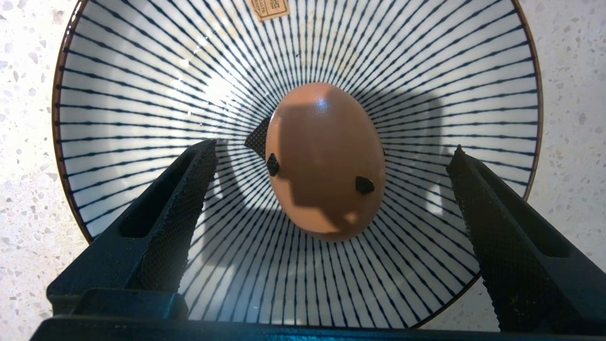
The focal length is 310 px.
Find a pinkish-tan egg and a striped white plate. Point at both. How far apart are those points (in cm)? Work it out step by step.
Pinkish-tan egg: at (324, 161), depth ≈ 9.7 cm
Striped white plate: at (119, 71), depth ≈ 11.4 cm
Gap across the image ≈ 8.4 cm
Depth gap = 11.4 − 9.7 = 1.7 cm
Distance = √(gap across the image² + depth gap²) = √(8.4² + 1.7²) = 8.6 cm
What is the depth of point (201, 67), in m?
0.126
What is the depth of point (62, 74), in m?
0.101
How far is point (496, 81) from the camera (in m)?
0.119
